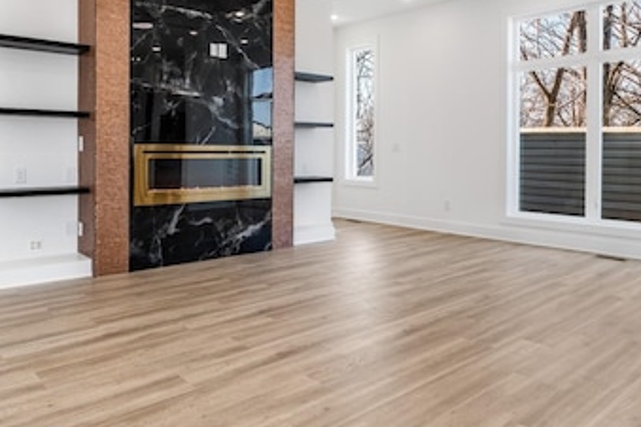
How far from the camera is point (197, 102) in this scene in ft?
17.3

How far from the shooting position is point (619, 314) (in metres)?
3.96

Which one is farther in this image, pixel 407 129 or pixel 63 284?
pixel 407 129

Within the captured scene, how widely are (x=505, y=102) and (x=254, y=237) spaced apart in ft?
11.6

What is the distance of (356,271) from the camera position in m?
5.18

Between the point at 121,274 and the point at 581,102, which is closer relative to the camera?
the point at 121,274

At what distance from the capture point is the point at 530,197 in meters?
6.84

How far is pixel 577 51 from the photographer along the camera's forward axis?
6261 mm

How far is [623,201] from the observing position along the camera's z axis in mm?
6110

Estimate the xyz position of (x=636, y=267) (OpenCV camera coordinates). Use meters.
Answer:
(3.04, 0.49, 5.50)

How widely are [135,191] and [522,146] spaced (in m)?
4.66

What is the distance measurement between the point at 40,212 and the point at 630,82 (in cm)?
613

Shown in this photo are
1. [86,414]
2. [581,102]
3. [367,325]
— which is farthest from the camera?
[581,102]

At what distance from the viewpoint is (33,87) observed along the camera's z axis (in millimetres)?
4654

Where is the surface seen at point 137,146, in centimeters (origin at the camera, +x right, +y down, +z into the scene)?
(-168, -62, 489)

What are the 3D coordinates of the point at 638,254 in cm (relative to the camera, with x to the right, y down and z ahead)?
(328, 39, 588)

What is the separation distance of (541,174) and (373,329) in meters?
4.14

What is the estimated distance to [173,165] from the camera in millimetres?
5161

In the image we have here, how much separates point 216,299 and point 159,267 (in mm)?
1243

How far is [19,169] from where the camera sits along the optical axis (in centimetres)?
466

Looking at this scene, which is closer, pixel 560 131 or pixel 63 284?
pixel 63 284

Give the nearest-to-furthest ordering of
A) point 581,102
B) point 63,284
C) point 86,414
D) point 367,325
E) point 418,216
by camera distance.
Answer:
point 86,414
point 367,325
point 63,284
point 581,102
point 418,216

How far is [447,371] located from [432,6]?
19.3 ft
